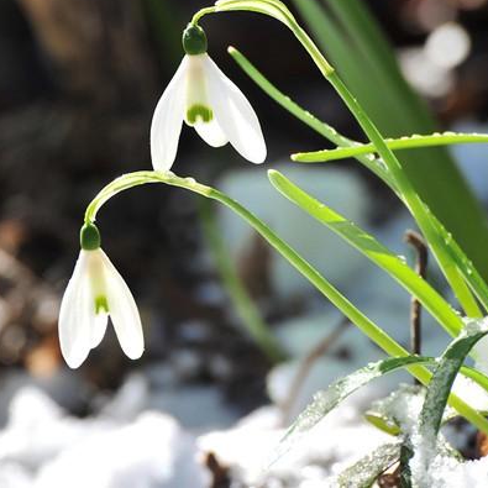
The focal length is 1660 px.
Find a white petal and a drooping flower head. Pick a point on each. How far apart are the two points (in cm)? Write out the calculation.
White petal: at (77, 315), depth ≈ 34.5 cm
Drooping flower head: at (203, 108), depth ≈ 33.9 cm
Gap in the image plane ≈ 5.0 cm
Depth gap = 34.5 - 33.9 = 0.6 cm
Straight-line distance = √(gap in the image plane² + depth gap²) = √(5.0² + 0.6²) = 5.0 cm
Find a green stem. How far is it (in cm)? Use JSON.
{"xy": [295, 263], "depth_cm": 36.2}
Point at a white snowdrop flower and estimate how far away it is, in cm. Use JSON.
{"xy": [96, 305], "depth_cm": 34.2}
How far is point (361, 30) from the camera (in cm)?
48.1
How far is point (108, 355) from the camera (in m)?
0.62
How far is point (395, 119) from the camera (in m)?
0.47
